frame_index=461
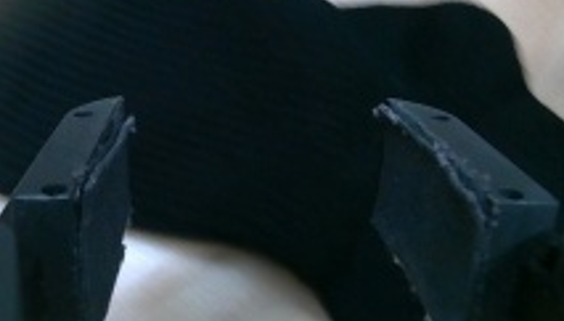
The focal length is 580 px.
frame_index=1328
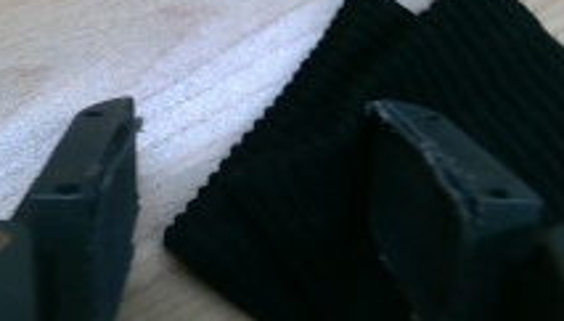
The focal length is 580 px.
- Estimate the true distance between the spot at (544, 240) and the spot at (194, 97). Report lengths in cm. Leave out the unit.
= 7.0
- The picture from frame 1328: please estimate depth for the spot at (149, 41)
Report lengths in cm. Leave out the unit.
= 11.8
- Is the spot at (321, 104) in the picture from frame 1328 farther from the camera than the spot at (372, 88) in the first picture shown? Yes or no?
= No
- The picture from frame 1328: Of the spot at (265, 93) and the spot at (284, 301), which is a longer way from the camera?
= spot at (265, 93)
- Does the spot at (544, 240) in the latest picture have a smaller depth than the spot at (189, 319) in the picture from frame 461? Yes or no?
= Yes
